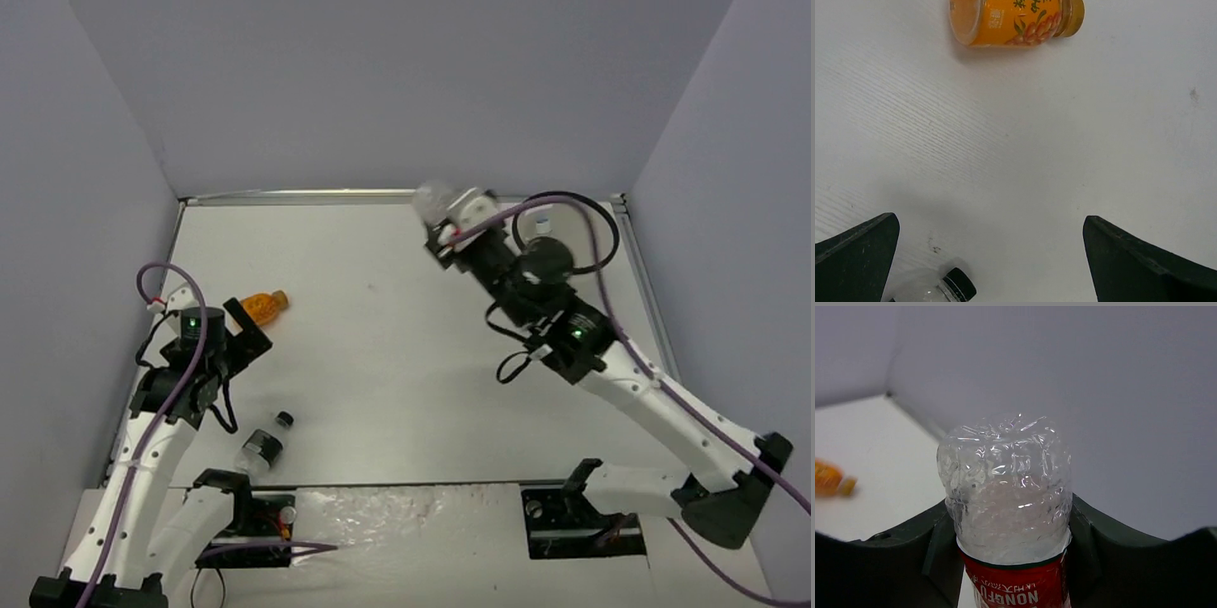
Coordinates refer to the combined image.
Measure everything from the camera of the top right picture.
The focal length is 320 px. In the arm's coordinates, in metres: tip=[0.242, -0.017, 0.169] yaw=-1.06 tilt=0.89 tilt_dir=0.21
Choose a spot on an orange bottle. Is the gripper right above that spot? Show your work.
Orange bottle: at (1013, 14)
Where the gripper would land: (940, 196)
Error right in the image ≈ 0.045 m
Error up in the image ≈ 0.143 m
Image right, in the arm's axes = (cos(yaw), sin(yaw)) = (cos(-1.06), sin(-1.06)) = (0.489, -0.872)
Image up, in the arm's axes = (-sin(yaw), cos(yaw)) = (0.872, 0.489)
Move = error right × image right + error up × image up = 0.045 × (0.489, -0.872) + 0.143 × (0.872, 0.489) = (0.147, 0.031) m
New position = tip + move = (0.242, -0.017) + (0.147, 0.031) = (0.389, 0.014) m
Length of the move = √(0.147² + 0.031²) = 0.150 m
Lined up (within 0.02 m)? 0.150 ≥ 0.02, so no
